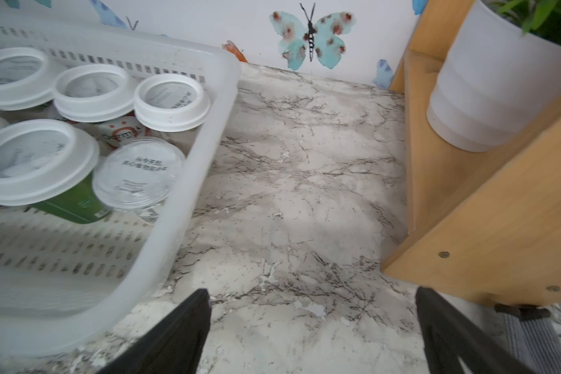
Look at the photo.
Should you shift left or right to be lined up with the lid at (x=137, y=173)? Left
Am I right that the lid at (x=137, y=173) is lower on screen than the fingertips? No
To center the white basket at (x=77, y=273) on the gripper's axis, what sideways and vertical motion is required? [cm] 21.4 cm to the left and 7.2 cm down
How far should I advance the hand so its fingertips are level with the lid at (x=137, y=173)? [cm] 11.4 cm
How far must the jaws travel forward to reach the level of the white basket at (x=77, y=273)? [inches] 3.0 in
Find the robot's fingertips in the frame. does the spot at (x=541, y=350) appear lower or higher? Lower
